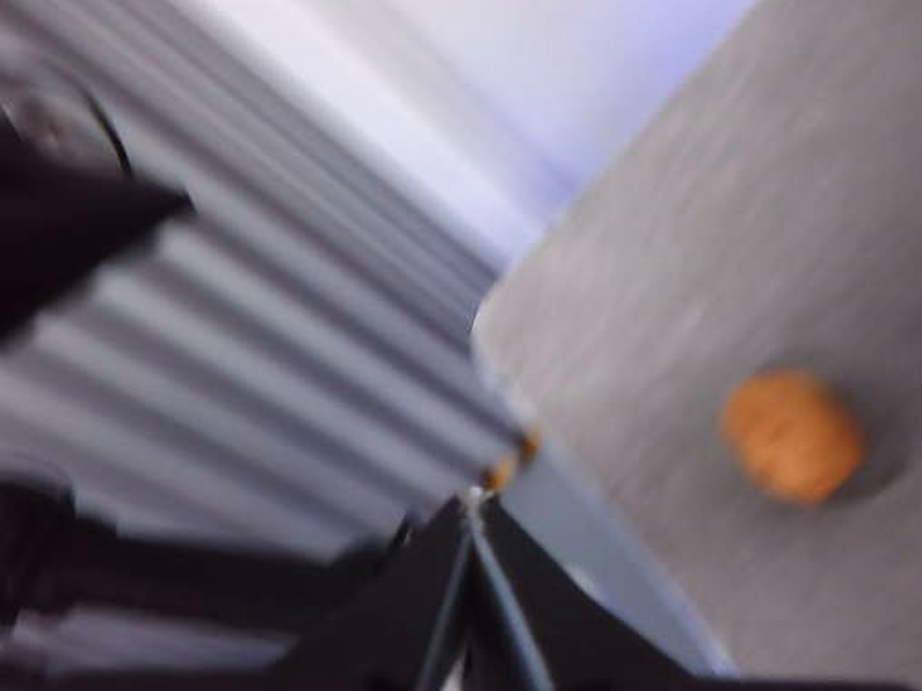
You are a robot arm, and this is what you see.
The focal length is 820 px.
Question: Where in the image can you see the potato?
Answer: (792, 436)

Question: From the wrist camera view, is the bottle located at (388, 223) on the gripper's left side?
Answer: not in view

